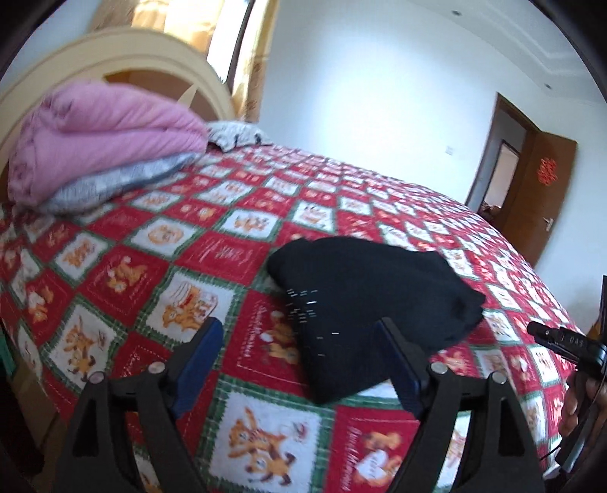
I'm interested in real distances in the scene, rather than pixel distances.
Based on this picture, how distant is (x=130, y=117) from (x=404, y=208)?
831mm

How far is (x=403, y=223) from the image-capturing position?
1.906 feet

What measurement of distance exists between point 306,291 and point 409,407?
0.152 meters

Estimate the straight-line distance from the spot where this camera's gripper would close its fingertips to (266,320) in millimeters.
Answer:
90

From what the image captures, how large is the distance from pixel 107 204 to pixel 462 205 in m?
1.732

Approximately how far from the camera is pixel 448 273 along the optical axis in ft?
0.955

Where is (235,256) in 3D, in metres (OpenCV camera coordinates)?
(-0.075, -0.003, 0.279)

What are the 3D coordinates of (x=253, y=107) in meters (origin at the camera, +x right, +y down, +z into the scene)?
(-0.333, -1.183, 1.510)

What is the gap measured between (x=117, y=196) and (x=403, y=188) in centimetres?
126.0

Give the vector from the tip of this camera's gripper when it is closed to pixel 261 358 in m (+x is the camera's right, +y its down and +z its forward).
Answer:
(-0.029, 0.047, 0.049)

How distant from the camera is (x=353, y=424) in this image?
0.474 ft

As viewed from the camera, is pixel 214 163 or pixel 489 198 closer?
pixel 214 163

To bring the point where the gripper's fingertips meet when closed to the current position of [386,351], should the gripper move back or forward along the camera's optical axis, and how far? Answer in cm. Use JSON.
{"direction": "back", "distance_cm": 3.7}

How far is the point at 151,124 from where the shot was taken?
0.385 m

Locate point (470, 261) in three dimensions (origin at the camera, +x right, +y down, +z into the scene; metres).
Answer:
(0.450, 0.005, 0.480)

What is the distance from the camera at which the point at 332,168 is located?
1.036m

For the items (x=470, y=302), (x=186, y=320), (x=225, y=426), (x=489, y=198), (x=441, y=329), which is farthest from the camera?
(x=489, y=198)

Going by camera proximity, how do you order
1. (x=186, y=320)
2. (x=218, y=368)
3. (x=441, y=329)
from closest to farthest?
(x=218, y=368)
(x=186, y=320)
(x=441, y=329)

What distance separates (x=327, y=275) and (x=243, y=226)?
6.99 inches

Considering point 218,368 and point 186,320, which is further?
point 186,320

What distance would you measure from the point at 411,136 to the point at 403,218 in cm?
191.3

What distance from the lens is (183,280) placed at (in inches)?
8.92

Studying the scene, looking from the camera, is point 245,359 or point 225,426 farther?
point 245,359

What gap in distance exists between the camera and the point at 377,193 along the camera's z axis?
78.9 cm

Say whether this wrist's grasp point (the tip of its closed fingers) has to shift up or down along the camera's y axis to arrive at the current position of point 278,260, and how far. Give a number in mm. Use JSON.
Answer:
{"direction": "up", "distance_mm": 33}

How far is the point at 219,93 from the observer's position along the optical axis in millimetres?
1121

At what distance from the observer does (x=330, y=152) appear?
2.149 metres
